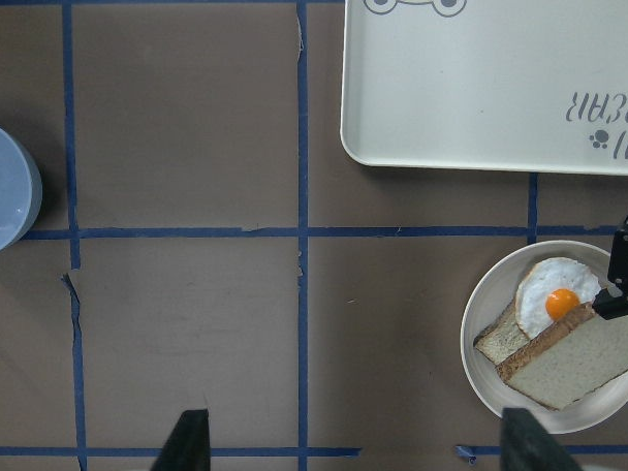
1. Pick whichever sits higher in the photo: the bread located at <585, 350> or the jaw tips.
the bread located at <585, 350>
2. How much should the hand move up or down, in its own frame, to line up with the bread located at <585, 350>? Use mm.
down by 77
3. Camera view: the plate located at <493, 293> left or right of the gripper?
right
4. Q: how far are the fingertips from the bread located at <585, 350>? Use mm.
405
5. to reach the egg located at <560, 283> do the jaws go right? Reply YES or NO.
YES
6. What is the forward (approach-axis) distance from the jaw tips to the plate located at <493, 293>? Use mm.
339
